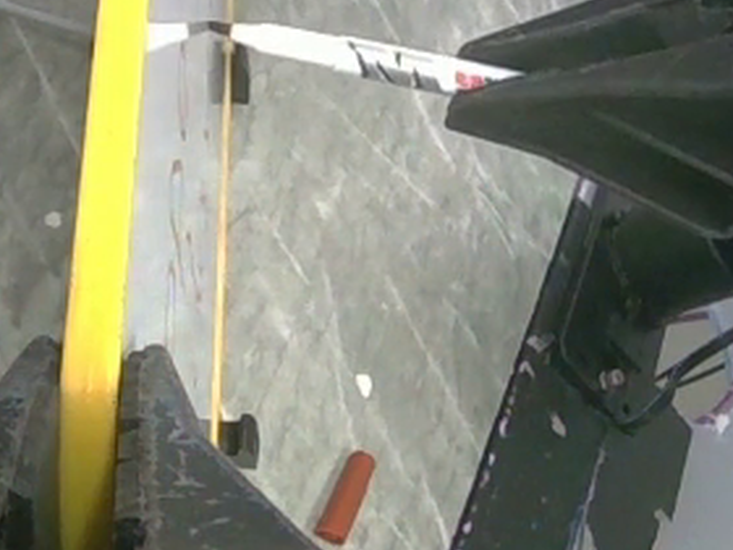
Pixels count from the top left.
Please estimate how far the spot at pixel (x=558, y=64) lies from the spot at pixel (x=331, y=17).
[A] 174 mm
[B] 282 mm
[B] 282 mm
Measure the straight-line distance from the spot at pixel (x=14, y=1) to the spot at pixel (x=626, y=69).
[A] 249 mm
[B] 161 mm
[A] 249 mm
Give me the range from the camera to the spot at pixel (x=626, y=69).
[A] 293 mm
[B] 155 mm
[C] 82 mm
[D] 43 mm
[A] 293 mm
